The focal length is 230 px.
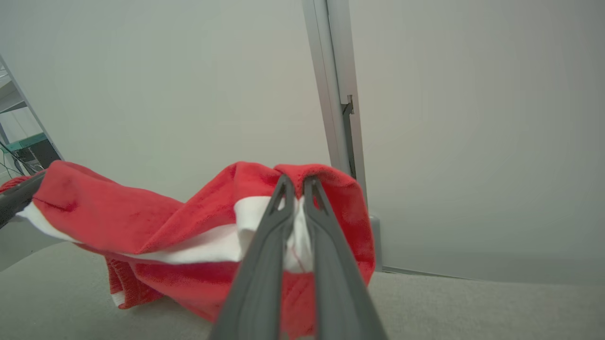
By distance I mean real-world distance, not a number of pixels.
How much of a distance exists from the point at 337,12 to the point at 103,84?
24.84 inches

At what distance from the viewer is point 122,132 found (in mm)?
669

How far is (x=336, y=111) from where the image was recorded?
0.443 metres

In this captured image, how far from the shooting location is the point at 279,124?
0.489 m

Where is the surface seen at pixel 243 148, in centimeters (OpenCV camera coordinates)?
(-13.5, -4.4, 54.7)

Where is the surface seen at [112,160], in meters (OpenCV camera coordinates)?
(-0.624, -0.021, 0.754)

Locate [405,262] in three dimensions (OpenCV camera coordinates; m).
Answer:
(0.255, 0.233, 0.560)

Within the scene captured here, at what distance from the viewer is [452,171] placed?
0.420 metres

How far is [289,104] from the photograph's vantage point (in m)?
0.460

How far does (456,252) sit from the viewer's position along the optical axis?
0.499 m

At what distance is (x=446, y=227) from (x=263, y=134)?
434 mm

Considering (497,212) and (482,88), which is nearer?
(482,88)

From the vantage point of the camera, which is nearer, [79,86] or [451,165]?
[451,165]

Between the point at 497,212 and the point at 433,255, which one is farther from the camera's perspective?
the point at 433,255

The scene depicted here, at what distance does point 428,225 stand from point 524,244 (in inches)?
7.09

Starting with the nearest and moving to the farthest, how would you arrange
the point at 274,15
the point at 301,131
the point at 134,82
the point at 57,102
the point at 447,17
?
the point at 447,17 < the point at 274,15 < the point at 301,131 < the point at 134,82 < the point at 57,102

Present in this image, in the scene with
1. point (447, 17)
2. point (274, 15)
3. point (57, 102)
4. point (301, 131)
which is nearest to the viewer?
point (447, 17)

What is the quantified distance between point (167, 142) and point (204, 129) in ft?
0.482

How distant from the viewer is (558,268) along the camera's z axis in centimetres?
43.5

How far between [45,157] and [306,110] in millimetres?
1917

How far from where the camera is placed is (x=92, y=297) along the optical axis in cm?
29.0

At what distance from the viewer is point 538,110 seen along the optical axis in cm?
33.5

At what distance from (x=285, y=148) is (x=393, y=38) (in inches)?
11.16
